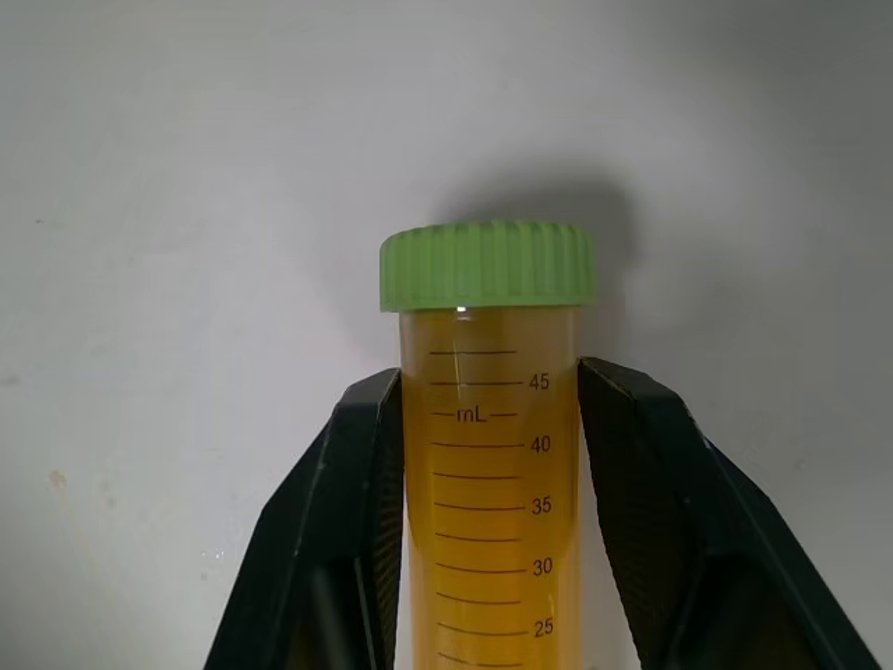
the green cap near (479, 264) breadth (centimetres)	1.2
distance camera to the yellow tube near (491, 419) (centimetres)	8.4
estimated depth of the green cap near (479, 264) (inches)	3.1
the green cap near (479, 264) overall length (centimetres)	3.3
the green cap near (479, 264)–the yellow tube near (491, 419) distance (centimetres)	2.4
